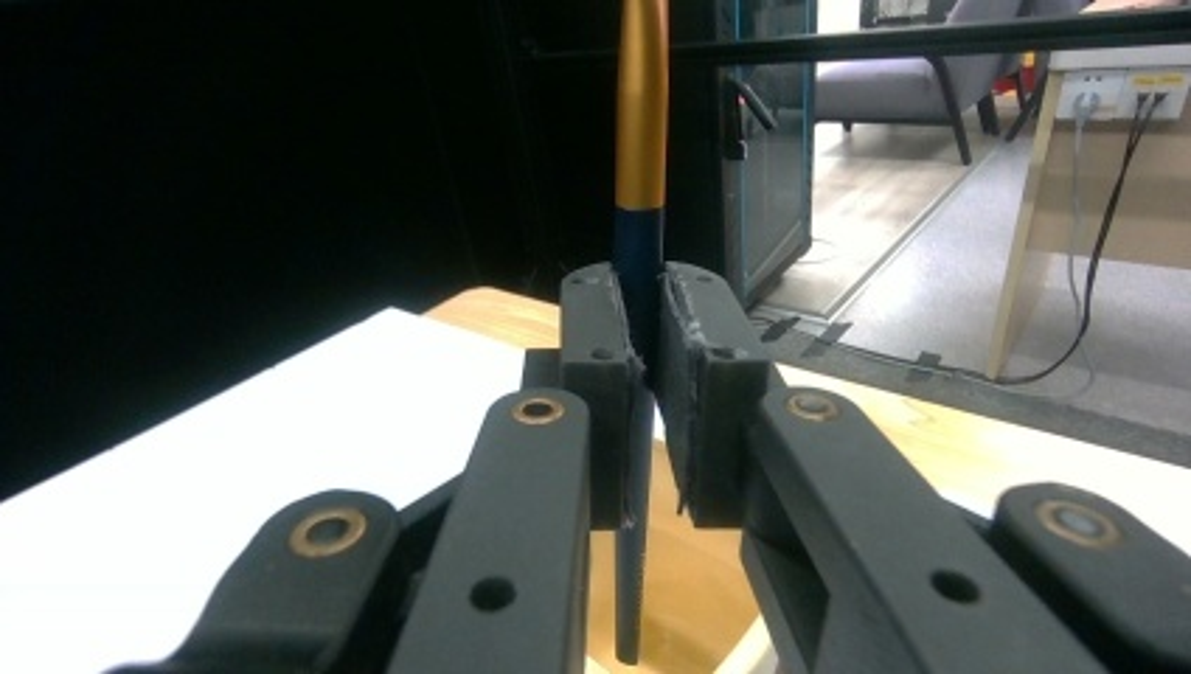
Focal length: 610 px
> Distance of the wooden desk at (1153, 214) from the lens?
1.073 meters.
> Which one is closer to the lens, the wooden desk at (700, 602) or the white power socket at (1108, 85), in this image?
The wooden desk.
